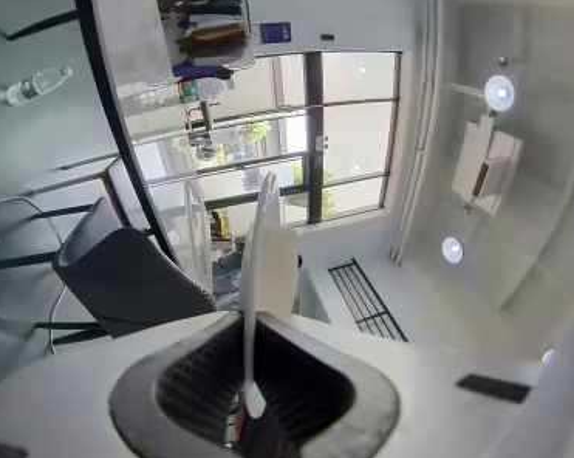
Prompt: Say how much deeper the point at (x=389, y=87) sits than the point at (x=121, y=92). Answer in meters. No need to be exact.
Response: 3.7

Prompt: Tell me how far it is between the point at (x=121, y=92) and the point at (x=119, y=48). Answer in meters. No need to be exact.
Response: 0.1

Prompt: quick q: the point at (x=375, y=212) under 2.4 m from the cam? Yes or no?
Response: no

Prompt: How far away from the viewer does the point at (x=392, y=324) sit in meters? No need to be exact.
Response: 4.6

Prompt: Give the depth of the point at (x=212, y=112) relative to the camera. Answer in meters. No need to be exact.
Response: 3.4

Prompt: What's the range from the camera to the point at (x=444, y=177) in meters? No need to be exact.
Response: 4.7

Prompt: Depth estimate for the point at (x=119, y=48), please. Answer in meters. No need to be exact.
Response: 0.3

